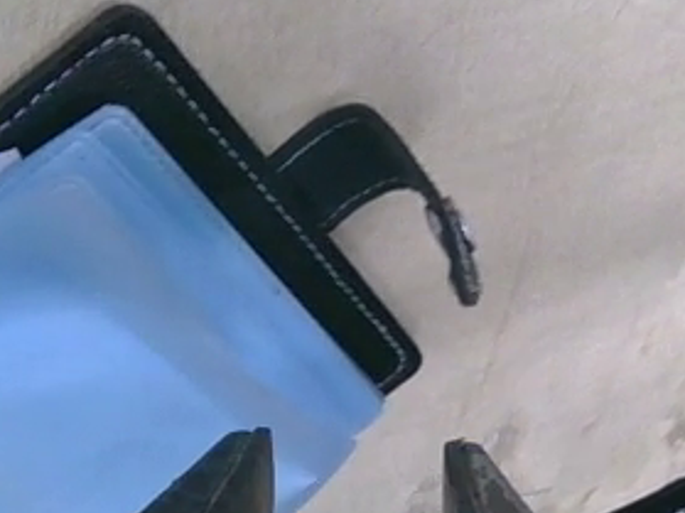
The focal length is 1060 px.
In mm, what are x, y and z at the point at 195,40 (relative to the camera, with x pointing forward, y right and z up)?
(167, -23, 34)

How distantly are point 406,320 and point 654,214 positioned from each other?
2.63 inches

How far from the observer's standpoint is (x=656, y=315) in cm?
26.7

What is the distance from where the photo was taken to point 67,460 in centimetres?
18.8

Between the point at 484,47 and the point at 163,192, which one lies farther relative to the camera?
the point at 484,47

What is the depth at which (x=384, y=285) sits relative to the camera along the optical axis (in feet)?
0.703

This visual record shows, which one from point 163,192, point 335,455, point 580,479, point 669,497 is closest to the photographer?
point 163,192

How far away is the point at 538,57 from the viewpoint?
0.201 m

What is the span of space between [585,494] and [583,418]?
35mm

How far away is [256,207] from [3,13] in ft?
0.167

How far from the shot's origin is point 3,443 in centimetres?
18.0

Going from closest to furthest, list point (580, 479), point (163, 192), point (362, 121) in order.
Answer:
point (163, 192), point (362, 121), point (580, 479)

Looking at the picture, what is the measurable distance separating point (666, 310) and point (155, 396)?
0.140m

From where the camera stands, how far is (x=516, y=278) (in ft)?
0.763

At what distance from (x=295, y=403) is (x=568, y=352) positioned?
8.2 cm

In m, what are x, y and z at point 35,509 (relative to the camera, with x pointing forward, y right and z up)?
(0.190, -0.054, -0.045)

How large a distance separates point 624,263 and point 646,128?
0.120 ft

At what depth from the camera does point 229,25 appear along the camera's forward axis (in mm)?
168

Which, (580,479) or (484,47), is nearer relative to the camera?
(484,47)

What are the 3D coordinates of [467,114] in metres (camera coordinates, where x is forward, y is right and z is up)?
(0.200, 0.024, 0.027)

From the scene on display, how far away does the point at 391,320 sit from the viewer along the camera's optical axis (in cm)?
21.1

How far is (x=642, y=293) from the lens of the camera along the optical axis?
258 mm
